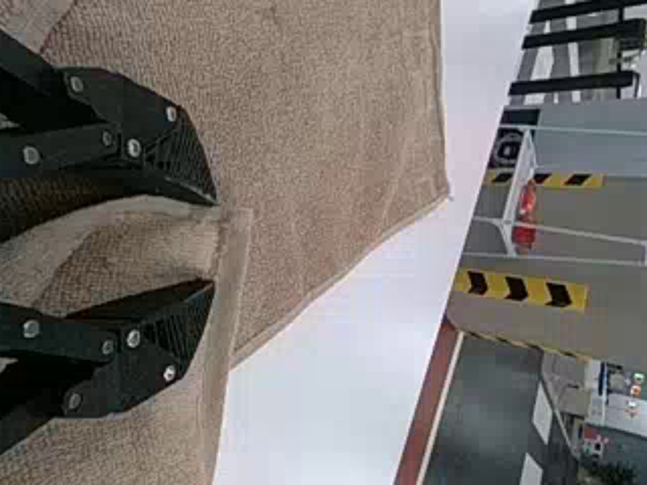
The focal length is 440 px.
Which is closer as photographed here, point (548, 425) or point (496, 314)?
point (496, 314)

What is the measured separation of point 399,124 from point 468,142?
171mm

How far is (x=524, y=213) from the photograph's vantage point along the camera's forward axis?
1924 millimetres

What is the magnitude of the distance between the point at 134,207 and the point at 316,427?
0.663 feet

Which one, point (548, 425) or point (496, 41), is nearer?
point (496, 41)

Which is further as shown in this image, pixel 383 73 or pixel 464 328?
pixel 464 328

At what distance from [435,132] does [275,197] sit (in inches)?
8.52

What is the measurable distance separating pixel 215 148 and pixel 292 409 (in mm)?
171

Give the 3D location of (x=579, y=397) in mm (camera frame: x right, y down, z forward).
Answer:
(4269, 2591, 6930)

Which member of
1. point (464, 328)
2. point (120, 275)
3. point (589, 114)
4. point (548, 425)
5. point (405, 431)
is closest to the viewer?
point (120, 275)

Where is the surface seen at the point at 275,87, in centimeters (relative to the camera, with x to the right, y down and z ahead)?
(-2.7, -9.0, 25.8)

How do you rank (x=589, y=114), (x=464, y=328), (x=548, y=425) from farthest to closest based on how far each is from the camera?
(x=548, y=425) → (x=464, y=328) → (x=589, y=114)

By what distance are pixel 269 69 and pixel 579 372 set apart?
7.05m

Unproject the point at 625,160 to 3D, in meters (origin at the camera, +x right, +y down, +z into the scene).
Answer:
(1.504, -0.408, 2.040)

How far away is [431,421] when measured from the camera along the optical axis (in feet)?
8.92

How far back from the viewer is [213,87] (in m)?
0.23

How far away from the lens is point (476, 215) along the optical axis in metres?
2.30

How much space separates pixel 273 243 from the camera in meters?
0.27

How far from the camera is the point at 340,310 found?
324 mm

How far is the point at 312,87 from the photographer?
277 millimetres

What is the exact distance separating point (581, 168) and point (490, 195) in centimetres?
47.9

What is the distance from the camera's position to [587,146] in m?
2.18

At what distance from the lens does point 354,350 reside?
343 millimetres
